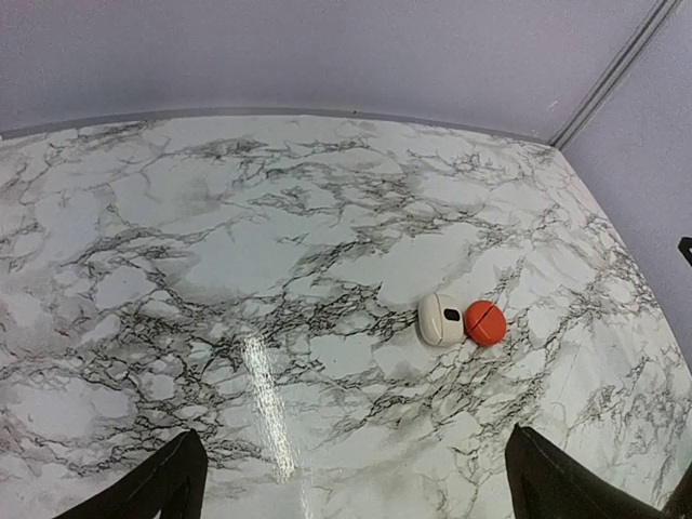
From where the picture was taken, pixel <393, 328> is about 34 cm away.
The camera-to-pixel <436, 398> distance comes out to 32 cm.
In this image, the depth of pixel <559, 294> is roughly 45 cm.
